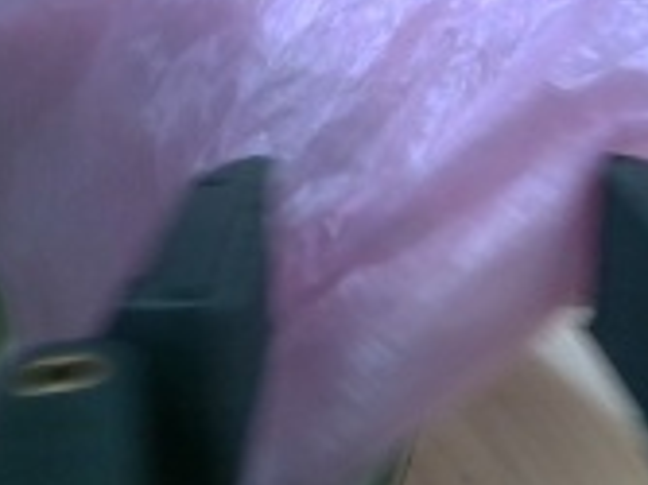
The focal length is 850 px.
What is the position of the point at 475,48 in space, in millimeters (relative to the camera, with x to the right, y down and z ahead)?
(22, -28, 120)

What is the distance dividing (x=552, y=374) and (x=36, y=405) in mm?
292

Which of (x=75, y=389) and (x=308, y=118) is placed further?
(x=308, y=118)

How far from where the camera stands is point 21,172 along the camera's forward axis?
0.173m

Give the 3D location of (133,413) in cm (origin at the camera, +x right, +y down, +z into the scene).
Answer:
(-1.4, 1.3, 6.7)

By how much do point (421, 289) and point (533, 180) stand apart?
2.2 centimetres

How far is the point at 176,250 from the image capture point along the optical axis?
0.272ft

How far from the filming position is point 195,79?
0.134 meters

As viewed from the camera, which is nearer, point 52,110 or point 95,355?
point 95,355

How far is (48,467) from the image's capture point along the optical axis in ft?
0.196

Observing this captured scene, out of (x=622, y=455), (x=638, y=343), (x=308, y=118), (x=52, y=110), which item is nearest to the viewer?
(x=638, y=343)

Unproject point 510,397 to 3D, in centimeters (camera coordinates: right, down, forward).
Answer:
(7.2, 5.9, 32.7)

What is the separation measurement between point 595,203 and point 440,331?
25mm

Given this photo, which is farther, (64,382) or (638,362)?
(638,362)

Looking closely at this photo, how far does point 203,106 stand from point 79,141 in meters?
0.040

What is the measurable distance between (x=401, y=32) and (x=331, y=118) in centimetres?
2.0

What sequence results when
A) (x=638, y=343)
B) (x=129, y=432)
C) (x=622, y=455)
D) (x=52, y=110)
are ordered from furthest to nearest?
1. (x=622, y=455)
2. (x=52, y=110)
3. (x=638, y=343)
4. (x=129, y=432)

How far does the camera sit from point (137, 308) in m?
0.074

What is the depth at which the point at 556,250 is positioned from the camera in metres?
0.108

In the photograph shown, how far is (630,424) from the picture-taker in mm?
321

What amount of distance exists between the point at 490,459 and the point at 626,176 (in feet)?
0.776

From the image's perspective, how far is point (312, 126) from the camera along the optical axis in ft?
0.382

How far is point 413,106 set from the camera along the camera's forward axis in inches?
4.48
